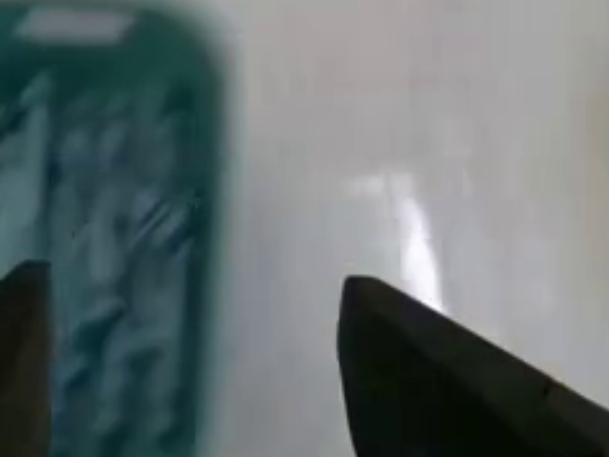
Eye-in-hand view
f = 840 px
- What's the camera depth reading for the spot at (571, 6)? No need to be exact.
- 0.32 m
- Distance from camera: which is greater, the spot at (322, 70) or the spot at (386, 399)?
- the spot at (322, 70)
- The spot at (258, 453) is how far from the camera? No need to be exact.
- 0.28 m
